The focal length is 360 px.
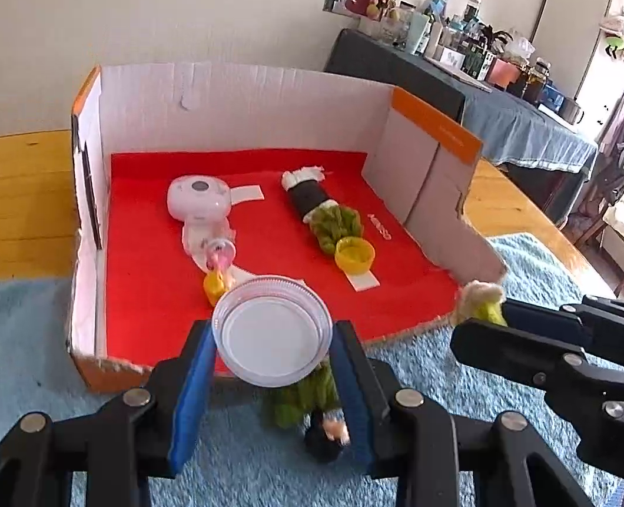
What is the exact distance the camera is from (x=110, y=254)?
22.7 cm

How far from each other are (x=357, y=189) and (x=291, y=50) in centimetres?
110.4

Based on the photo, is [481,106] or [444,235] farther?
[481,106]

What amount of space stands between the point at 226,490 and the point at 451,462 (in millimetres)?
131

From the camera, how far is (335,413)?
18.0cm

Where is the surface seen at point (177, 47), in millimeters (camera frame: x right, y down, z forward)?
(-447, -709, 1031)

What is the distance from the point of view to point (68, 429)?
0.063 metres

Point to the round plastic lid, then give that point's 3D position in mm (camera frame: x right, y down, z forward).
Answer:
(273, 338), at (-14, 31, 131)

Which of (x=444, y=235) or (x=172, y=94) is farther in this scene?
(x=444, y=235)

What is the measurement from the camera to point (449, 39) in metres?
1.172

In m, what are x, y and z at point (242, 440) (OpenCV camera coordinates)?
(-0.033, 0.097, 0.167)

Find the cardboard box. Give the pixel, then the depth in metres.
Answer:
(236,100), 0.288 metres

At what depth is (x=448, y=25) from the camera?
1192 mm

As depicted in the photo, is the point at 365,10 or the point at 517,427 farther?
the point at 365,10

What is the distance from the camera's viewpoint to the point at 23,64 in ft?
2.608

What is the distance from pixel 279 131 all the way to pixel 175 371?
0.277m

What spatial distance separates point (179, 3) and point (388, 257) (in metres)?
1.142

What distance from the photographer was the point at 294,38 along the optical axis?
3.876 ft

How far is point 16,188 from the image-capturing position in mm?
255
